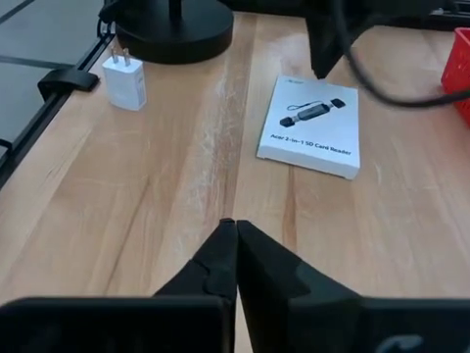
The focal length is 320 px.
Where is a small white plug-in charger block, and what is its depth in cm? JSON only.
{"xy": [125, 80], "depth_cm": 29.2}
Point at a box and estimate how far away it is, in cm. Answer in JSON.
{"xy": [310, 127], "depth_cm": 28.3}
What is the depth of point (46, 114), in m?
0.309
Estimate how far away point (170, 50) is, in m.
0.366
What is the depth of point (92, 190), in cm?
24.8
